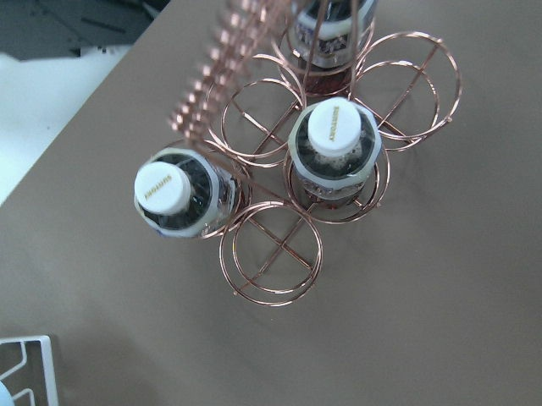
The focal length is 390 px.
Operator: In three-dimensional space, how far apart are the point at (397, 281) and the point at (152, 90)?
Robot: Roughly 34 centimeters.
Operator: Pick the nearer of the point at (4, 203) and the point at (516, 306).
Robot: The point at (516, 306).
Operator: Please report the distance between the lens and the point at (397, 281).
Robot: Roughly 41 centimeters.
